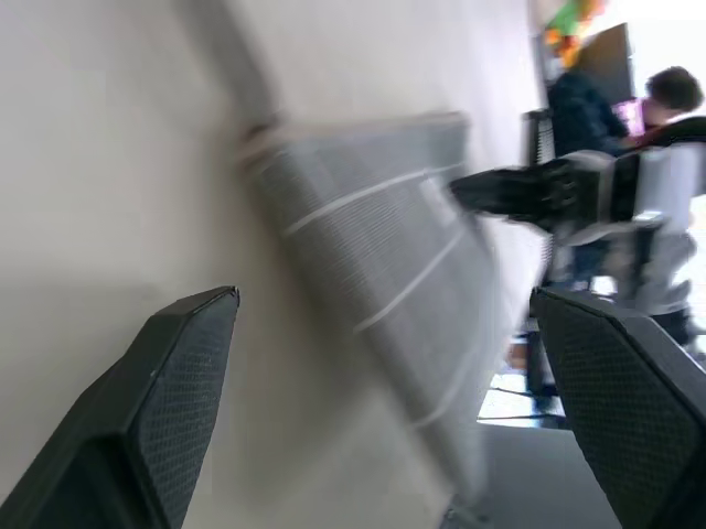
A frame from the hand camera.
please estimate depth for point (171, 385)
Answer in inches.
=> 2.6in
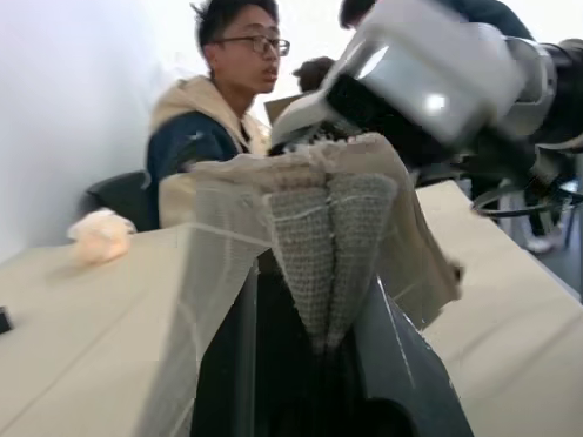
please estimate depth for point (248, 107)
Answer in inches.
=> 39.1in
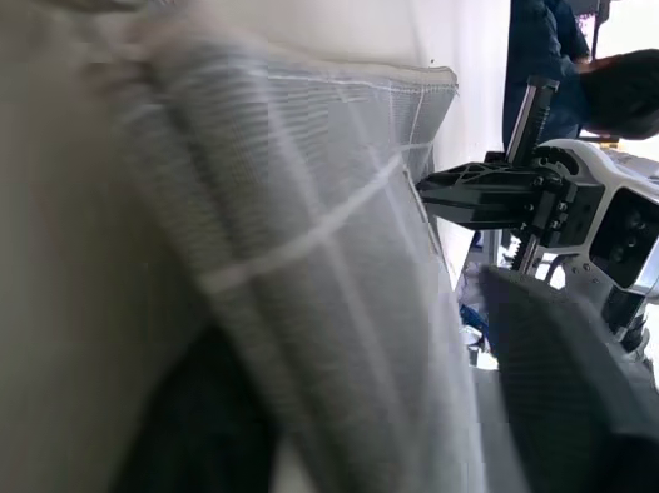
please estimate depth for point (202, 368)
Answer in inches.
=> 2.5in
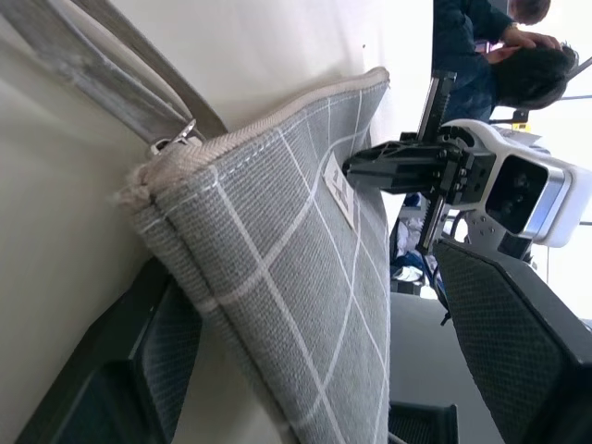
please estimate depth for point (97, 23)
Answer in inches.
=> 2.5in
